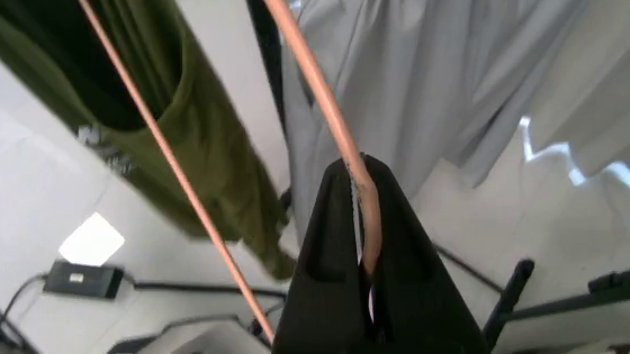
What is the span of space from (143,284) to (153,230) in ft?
0.566

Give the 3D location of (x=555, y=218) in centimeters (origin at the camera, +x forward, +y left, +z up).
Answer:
(111.4, -75.4, -13.0)

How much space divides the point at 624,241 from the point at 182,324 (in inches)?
50.09

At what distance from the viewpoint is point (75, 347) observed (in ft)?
3.416

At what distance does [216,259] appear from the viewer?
114.1cm

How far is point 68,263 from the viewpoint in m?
1.110

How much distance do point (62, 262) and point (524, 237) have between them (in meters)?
1.410

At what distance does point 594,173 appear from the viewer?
115.0cm

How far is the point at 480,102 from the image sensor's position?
494 millimetres

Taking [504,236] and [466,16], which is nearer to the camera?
[466,16]

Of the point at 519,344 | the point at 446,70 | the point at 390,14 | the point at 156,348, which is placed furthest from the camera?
the point at 519,344

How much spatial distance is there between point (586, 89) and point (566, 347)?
68.2 cm

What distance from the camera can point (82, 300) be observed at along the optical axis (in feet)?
3.606

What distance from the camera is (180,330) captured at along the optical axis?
0.821m

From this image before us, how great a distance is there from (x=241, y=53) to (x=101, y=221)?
2.695 feet

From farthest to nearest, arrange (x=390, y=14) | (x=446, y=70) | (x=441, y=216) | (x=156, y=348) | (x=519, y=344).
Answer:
(x=441, y=216) > (x=519, y=344) > (x=156, y=348) > (x=446, y=70) > (x=390, y=14)

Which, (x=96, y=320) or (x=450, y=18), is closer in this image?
(x=450, y=18)

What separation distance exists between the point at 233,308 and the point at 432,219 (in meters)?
0.663

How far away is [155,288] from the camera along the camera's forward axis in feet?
3.642

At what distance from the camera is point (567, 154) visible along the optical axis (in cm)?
118.3

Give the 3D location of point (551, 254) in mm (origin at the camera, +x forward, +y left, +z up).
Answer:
(1064, -710, -232)

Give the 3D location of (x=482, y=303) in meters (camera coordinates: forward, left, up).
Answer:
(1.011, -0.472, -0.357)

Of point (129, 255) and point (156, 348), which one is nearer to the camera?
point (156, 348)
